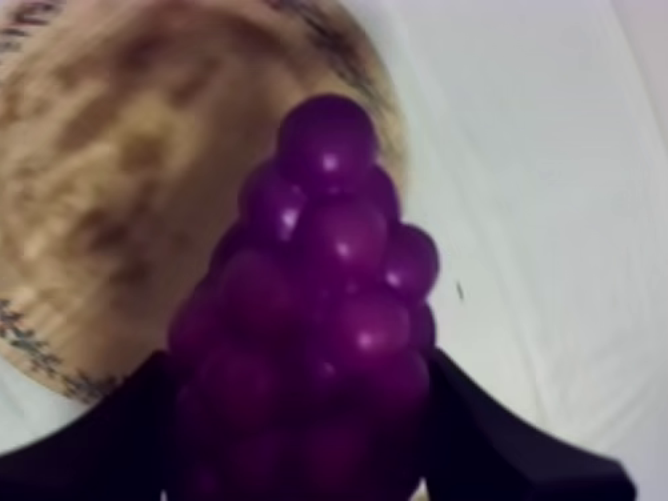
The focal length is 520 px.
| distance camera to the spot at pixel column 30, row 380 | 0.284 meters |
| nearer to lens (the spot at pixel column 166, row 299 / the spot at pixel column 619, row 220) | the spot at pixel column 166, row 299 |
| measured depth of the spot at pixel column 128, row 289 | 0.295 meters |
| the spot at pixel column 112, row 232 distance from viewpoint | 0.291 meters |
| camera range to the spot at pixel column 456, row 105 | 0.335 meters |
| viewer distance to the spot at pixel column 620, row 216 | 0.380 meters |
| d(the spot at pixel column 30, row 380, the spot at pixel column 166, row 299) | 0.109 meters |
